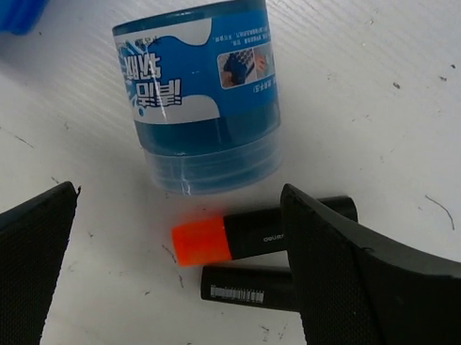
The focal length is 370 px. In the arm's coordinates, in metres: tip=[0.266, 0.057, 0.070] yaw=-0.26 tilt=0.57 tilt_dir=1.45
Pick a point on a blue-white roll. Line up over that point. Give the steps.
Blue-white roll: at (197, 98)
Where the gripper would land: (177, 189)
Offset right in the image ≈ 0.009 m
Offset up in the image ≈ 0.040 m
Image right, in the arm's axes = (cos(yaw), sin(yaw)) = (cos(-0.26), sin(-0.26)) = (0.966, -0.257)
Image up, in the arm's axes = (-sin(yaw), cos(yaw)) = (0.257, 0.966)
Move = offset right × image right + offset up × image up = 0.009 × (0.966, -0.257) + 0.040 × (0.257, 0.966) = (0.019, 0.036) m
Goal = tip + move = (0.266, 0.057) + (0.019, 0.036) = (0.285, 0.093) m
Length of the move = √(0.019² + 0.036²) = 0.041 m
Lined up to begin with (within 0.02 m)? 0.041 ≥ 0.02, so no
